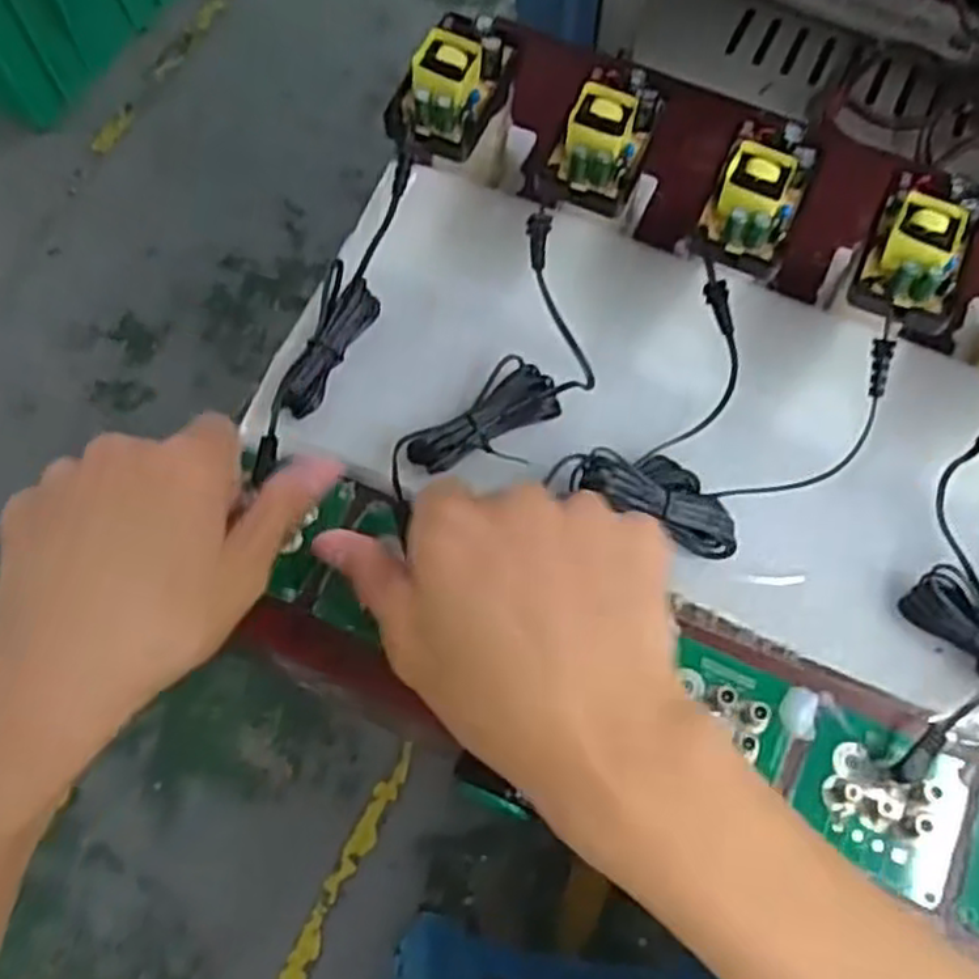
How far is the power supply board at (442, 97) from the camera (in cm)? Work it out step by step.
Opposite edges: (487, 29), (419, 162)
Actual size ≈ 7.0 cm
Apparent size = √((487 - 419)² + (162 - 29)²) = 149 px
Focal length ≈ 910 px
Distance = focal length × actual size / apparent size = 910 × 7.0 / 149 = 42.8 cm
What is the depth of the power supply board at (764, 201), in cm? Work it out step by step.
Opposite edges: (789, 122), (731, 257)
Actual size ≈ 6.4 cm
Apparent size = √((789 - 731)² + (257 - 122)²) = 147 px
Distance = focal length × actual size / apparent size = 910 × 6.4 / 147 = 39.6 cm
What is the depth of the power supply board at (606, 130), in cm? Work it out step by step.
Opposite edges: (638, 67), (581, 203)
Actual size ≈ 6.7 cm
Apparent size = √((638 - 581)² + (203 - 67)²) = 147 px
Distance = focal length × actual size / apparent size = 910 × 6.7 / 147 = 41.5 cm
